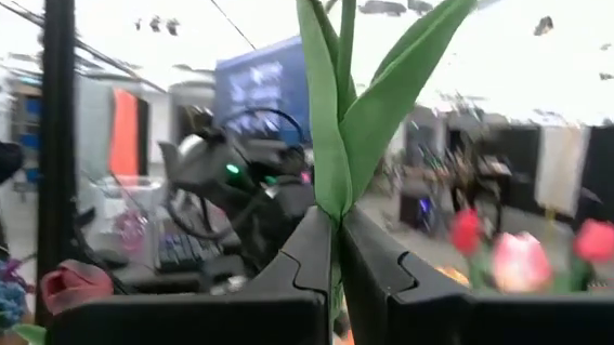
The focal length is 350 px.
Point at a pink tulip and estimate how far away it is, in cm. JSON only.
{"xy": [520, 260], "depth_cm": 24.2}
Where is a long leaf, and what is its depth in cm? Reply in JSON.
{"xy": [368, 124], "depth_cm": 11.3}
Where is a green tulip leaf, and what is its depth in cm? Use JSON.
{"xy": [344, 100], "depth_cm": 11.7}
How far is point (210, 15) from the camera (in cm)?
424.2
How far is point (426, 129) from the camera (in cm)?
516.0
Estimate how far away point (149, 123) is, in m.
4.546
